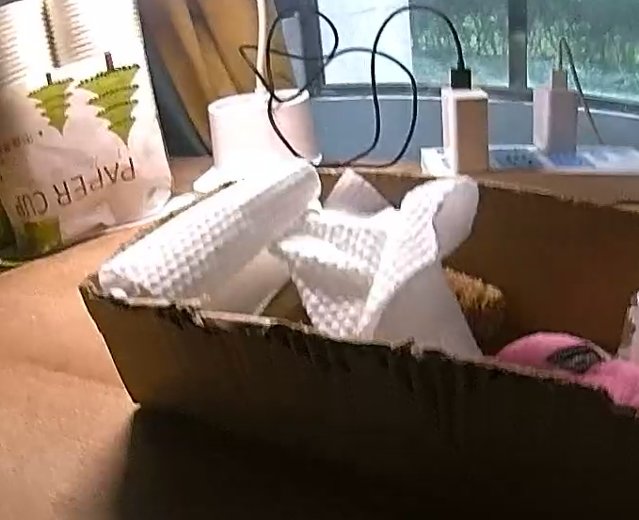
The cardboard box at column 450, row 430 — depth? Tell me briefly. Close to 15.3 cm.
The lit desk lamp at column 251, row 128 — depth? Tell me briefly. Close to 48.9 cm.
The paper cup bag at column 72, row 107 — depth? Tell me briefly. Close to 41.0 cm.
The spot at column 544, row 496 — depth? Tell me briefly. Close to 14.8 cm.
